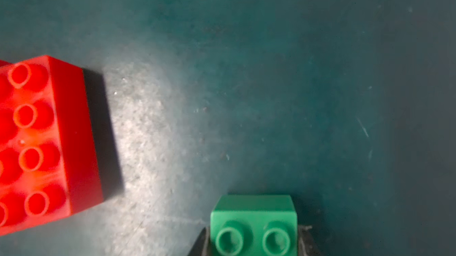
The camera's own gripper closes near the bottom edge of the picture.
Query: Is the gap between the fingertips and the green building block smaller than 9.4mm?
Result: no
